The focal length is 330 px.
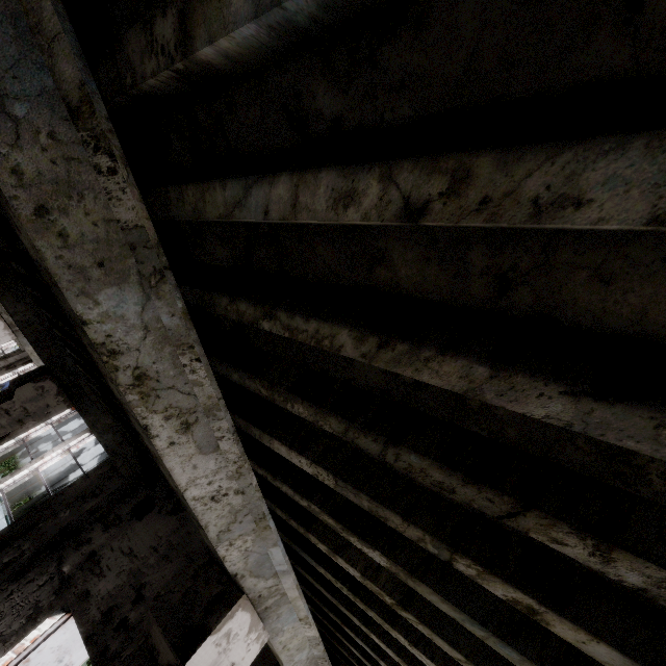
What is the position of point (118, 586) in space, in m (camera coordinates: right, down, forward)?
(-3.90, 4.60, 6.04)

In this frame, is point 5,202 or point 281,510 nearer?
point 5,202

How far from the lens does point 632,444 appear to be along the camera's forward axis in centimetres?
79

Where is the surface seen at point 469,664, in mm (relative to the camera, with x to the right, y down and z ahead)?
(798, 1932, 1941)

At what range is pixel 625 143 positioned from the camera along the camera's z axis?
565 millimetres

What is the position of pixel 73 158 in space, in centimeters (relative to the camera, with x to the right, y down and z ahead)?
(-101, -68, 130)

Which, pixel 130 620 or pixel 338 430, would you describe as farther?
pixel 130 620

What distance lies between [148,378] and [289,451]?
953 mm

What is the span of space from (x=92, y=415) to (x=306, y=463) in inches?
276

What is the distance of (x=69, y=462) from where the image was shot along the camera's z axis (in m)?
23.1

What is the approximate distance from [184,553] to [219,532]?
5259 millimetres

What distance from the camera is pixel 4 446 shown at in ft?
33.0

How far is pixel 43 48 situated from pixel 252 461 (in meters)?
2.63

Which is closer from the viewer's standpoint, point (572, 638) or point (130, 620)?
point (572, 638)

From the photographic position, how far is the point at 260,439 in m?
2.39

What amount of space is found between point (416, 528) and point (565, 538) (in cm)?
70

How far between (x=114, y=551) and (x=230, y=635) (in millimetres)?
5735

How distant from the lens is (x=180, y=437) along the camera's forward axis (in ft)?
6.47

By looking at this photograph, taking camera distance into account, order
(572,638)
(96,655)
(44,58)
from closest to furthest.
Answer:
(44,58), (572,638), (96,655)

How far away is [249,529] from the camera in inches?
100.0

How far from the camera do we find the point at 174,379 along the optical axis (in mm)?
1820

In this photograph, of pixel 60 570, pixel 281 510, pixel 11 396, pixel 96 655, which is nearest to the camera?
pixel 281 510

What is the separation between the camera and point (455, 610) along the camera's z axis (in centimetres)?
174
